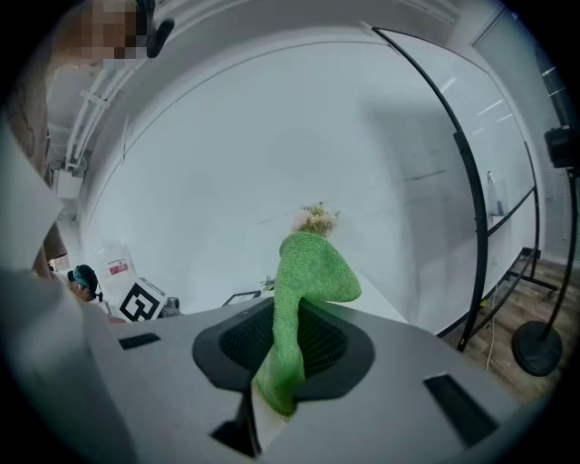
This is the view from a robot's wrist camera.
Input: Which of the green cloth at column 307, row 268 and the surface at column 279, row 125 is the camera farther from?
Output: The surface at column 279, row 125
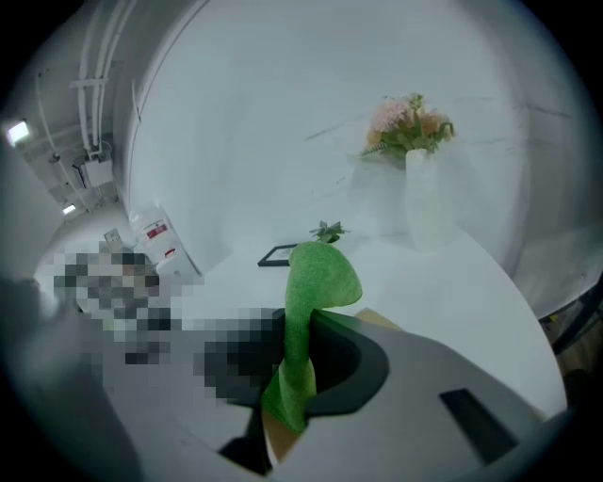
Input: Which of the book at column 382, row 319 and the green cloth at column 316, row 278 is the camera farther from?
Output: The book
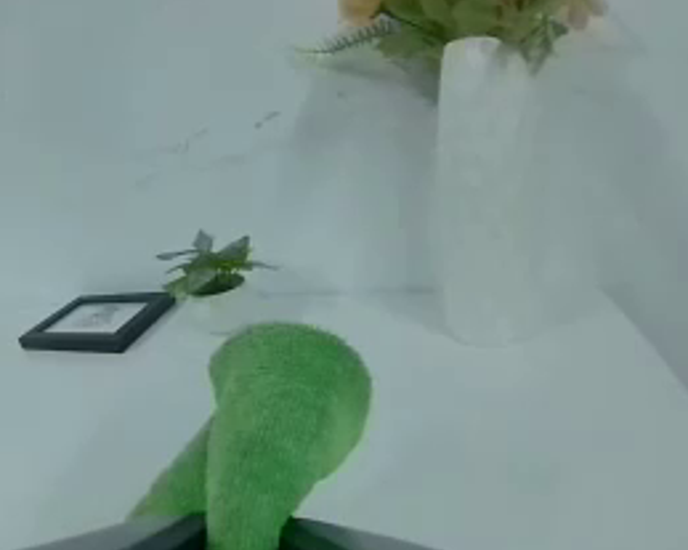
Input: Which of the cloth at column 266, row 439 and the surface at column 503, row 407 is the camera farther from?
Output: The surface at column 503, row 407
